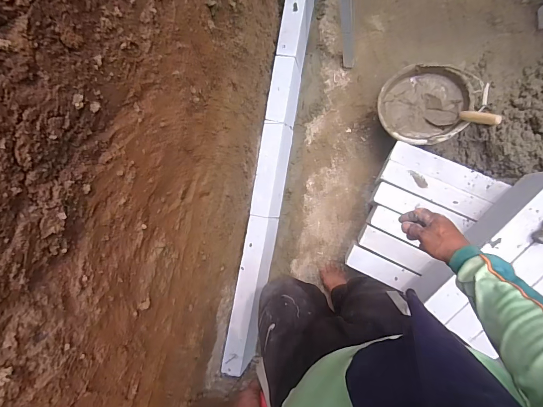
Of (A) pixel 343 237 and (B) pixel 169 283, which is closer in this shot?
(B) pixel 169 283

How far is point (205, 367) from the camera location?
1.055 m

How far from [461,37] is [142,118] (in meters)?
1.317

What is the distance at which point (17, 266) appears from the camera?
357mm

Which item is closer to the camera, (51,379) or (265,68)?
(51,379)

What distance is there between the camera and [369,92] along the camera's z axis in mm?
1313

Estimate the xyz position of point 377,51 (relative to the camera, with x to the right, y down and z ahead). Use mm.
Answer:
(431, -615, 1293)

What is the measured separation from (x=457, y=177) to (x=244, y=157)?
707 mm

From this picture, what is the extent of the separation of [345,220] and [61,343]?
106.8cm

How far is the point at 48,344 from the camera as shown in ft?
1.379

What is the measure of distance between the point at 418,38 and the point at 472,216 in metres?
0.774

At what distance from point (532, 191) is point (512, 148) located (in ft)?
0.969

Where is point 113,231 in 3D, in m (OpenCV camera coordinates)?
(-0.252, 0.045, 0.509)

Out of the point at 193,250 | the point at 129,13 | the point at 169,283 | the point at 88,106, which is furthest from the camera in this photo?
the point at 193,250

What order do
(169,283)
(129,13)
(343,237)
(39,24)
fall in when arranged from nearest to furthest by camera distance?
(39,24), (129,13), (169,283), (343,237)

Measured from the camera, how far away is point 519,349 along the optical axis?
1.272 ft

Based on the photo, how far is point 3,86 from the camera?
313 mm

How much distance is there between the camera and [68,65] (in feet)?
1.247

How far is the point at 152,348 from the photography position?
26.57 inches

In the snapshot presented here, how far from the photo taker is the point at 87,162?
438mm

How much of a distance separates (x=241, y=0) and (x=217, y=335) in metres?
1.032

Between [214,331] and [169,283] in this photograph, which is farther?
[214,331]

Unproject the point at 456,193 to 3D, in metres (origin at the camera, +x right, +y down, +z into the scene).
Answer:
(0.610, -0.032, 1.055)
